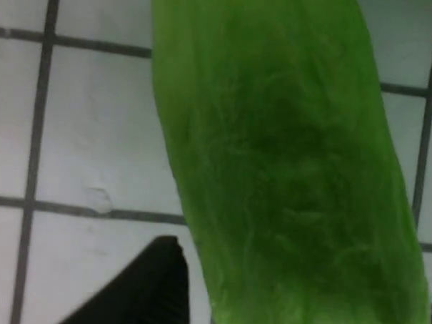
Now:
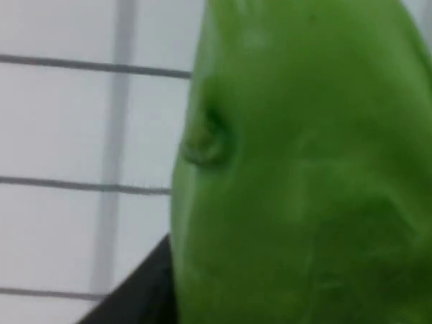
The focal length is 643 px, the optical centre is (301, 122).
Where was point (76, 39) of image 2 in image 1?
out of view
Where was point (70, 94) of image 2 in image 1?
out of view
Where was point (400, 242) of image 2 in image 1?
moved
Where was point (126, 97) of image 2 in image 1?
out of view
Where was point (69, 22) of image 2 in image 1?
out of view
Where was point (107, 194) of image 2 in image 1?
out of view
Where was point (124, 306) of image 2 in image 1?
on the gripper
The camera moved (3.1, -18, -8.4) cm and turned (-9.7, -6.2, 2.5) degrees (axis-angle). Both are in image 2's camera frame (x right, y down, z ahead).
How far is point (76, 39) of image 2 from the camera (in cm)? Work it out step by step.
In image 1: out of view, so can't triangulate
Depth by eye ≈ 19.9 cm
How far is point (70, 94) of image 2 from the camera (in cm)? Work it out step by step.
In image 1: out of view, so can't triangulate
Depth by eye ≈ 20.3 cm
